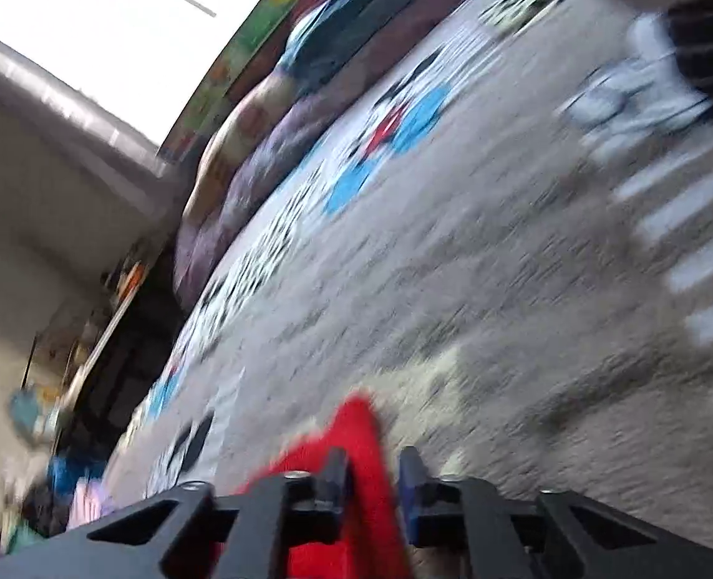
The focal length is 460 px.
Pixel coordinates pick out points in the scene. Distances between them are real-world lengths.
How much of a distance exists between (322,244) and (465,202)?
0.193 meters

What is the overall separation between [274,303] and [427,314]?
0.785 feet

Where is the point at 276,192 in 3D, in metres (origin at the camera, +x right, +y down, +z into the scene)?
(-0.183, -0.225, 1.046)

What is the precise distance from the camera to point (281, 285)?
1.378 feet

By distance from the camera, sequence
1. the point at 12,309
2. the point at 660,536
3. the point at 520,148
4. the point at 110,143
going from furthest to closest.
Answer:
the point at 12,309 → the point at 110,143 → the point at 520,148 → the point at 660,536

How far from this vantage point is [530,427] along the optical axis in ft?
0.371

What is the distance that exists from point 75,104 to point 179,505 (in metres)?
1.877

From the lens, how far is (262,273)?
1.896 feet

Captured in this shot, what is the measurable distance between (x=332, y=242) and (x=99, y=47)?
1688mm

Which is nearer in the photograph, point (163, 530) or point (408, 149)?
point (163, 530)

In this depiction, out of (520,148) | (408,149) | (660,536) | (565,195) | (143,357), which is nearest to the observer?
(660,536)

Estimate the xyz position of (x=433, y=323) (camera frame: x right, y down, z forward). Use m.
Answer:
(0.030, 0.013, 0.183)

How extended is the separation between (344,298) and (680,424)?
0.704 ft

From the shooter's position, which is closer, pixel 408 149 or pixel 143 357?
pixel 408 149

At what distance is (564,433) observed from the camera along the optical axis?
0.103m

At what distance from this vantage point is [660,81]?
0.473ft

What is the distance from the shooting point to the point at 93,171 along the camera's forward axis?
1505mm

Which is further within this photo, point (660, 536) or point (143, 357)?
point (143, 357)

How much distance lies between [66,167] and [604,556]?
207.6cm

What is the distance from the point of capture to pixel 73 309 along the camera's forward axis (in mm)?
1948

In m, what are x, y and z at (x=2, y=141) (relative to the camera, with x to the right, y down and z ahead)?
(-1.544, -0.707, 1.532)

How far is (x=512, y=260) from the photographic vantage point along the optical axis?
0.536ft

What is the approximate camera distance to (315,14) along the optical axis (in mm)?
972
